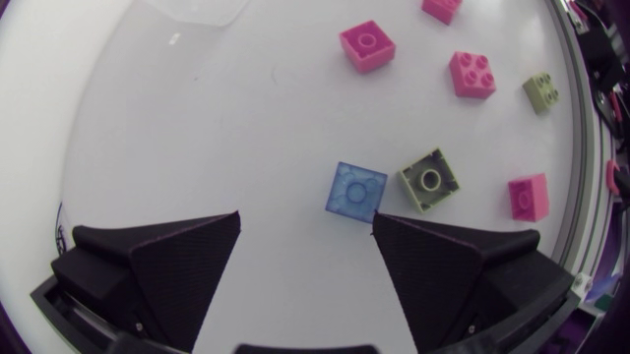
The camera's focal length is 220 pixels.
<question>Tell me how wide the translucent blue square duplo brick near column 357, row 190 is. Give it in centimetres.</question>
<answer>Roughly 3.0 centimetres.</answer>
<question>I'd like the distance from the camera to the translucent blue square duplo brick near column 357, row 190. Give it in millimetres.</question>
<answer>I'd estimate 131 millimetres.</answer>
